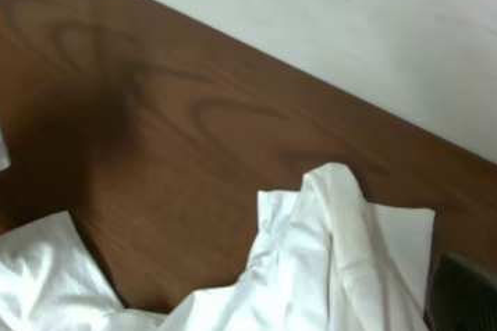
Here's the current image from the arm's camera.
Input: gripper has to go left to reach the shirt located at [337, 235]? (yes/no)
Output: no
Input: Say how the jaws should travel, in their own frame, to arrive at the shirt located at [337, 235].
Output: right 104 millimetres, down 165 millimetres and forward 222 millimetres
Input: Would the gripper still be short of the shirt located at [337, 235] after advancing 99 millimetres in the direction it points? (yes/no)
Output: yes
